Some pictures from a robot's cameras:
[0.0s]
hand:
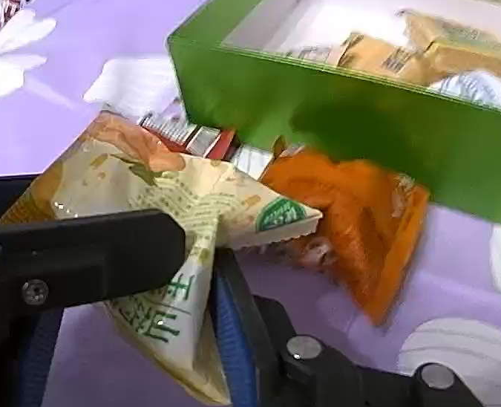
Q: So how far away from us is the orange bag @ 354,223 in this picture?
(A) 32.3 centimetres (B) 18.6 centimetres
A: B
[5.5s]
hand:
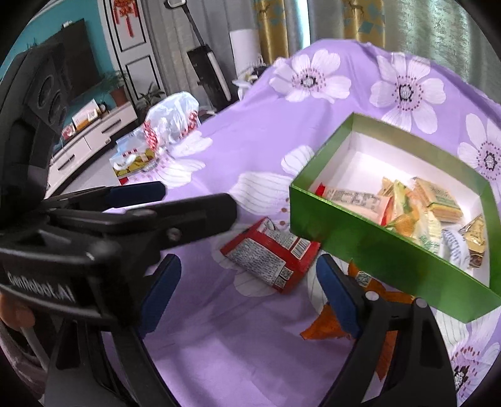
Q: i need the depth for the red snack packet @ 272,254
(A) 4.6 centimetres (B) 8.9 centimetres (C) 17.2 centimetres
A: C
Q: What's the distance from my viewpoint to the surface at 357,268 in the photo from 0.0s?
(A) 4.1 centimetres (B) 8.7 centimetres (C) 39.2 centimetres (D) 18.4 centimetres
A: D
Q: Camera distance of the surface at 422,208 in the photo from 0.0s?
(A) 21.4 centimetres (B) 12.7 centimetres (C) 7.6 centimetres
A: A
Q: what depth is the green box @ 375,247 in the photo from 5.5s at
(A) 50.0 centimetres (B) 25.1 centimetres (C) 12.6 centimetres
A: C
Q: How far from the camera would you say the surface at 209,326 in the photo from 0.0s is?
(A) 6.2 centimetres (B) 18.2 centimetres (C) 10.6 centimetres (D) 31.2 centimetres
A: C
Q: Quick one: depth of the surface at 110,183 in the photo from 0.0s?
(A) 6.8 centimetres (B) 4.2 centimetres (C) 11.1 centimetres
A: C
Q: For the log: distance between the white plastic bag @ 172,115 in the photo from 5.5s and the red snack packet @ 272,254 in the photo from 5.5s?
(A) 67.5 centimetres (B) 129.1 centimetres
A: A
